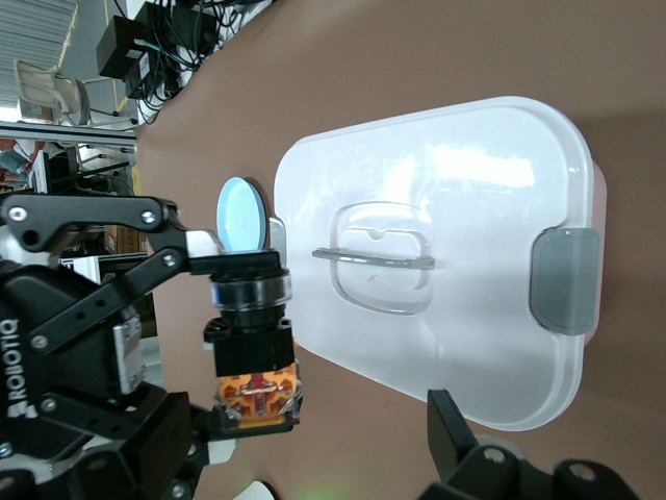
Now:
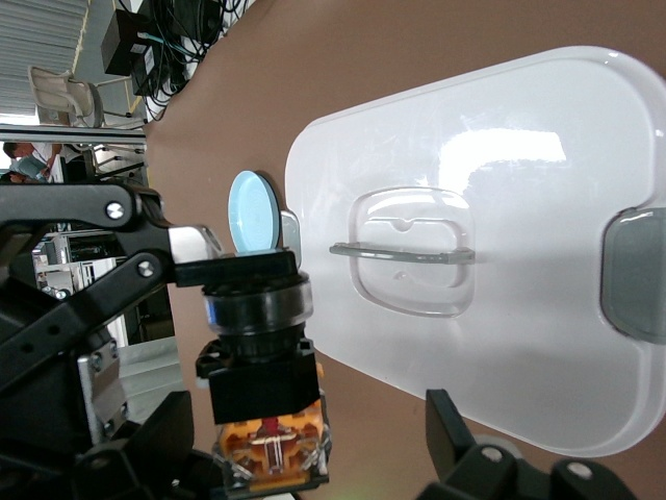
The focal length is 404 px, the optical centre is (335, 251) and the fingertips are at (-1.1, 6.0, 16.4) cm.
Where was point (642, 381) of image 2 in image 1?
[558, 366]
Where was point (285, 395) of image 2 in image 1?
[268, 357]
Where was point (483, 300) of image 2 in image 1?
[440, 300]
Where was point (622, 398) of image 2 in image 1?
[543, 380]
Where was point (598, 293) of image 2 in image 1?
[528, 294]
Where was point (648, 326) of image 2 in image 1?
[563, 321]
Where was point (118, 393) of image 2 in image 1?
[138, 357]
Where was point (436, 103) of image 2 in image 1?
[406, 132]
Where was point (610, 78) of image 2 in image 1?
[537, 124]
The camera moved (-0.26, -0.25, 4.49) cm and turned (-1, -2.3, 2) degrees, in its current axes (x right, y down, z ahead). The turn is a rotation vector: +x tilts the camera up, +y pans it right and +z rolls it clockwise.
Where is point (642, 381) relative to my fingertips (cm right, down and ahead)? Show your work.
Same point in image 1: (558, 366)
Lens distortion: small
With the camera's turn undone = (558, 366) rotated by (1, 2.3, -2) degrees = (582, 353)
Disparity in x = 582 − 642 = -60 px
Pixels from centre = 582 − 335 = 247 px
Depth = (focal length × move right − pixels from centre × move ahead) ÷ disparity = (404 × (-0.26) − 247 × 4.49) ÷ (-60) = (-105.04 − 1109.03) ÷ (-60) = -1214.07 ÷ (-60) = 20.2 cm
Right of the camera ≈ 15.5 cm
Down from the camera ≈ 6.6 cm
From the fingertips = (right, down, depth) − fingertips = (15.5, 6.6, 20.2) − (-1.1, 6.0, 16.4) = (16.6, 0.6, 3.8) cm
If I closed now, would that point be between the fingertips? no
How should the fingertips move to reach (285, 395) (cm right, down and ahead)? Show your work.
Same point in image 1: (268, 357)
Lens distortion: small
With the camera's turn undone = (268, 357) rotated by (1, 2.3, -2) degrees = (288, 351)
Disparity in y = 351 − 395 = -44 px
Pixels from centre = 351 − 251 = 100 px
Depth = (focal length × move down − pixels from centre × move ahead) ÷ disparity = (404 × (-0.25) − 100 × 4.49) ÷ (-44) = (-101 − 449) ÷ (-44) = -550 ÷ (-44) = 12.5 cm
Right of the camera = (x − centre x) × depth ÷ focal length = (285 − 335) × 12.5 ÷ 404 = -1.5 cm
Down from the camera = (y − centre y) × depth ÷ focal length = (395 − 251) × 12.5 ÷ 404 = 4.5 cm
From the fingertips = (right, down, depth) − fingertips = (-1.5, 4.5, 12.5) − (-1.1, 6.0, 16.4) = (-0.4, -1.5, -3.9) cm
If I closed now, would that point be between the fingertips? no
